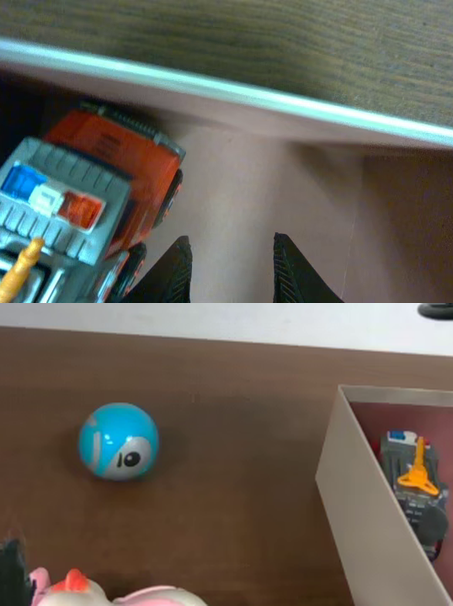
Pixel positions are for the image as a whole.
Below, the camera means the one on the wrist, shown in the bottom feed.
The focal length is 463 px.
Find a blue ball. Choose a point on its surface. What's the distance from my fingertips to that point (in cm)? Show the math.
Where the fingertips would meet: pixel (249, 561), depth ≈ 9.5 cm
Blue ball: pixel (118, 443), depth ≈ 33.0 cm
Forward = object depth - fingertip depth = 33.0 - 9.5 = 23.5 cm
Right of the fingertips ≈ -9.6 cm
Down from the fingertips ≈ -0.2 cm
Straight-line distance = sqrt(forward^2 + right^2 + down^2) = sqrt(23.5^2 + (-9.6)^2 + (-0.2)^2) = 25.4 cm
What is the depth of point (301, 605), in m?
0.29
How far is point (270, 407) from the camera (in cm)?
49.0
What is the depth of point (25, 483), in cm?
34.8
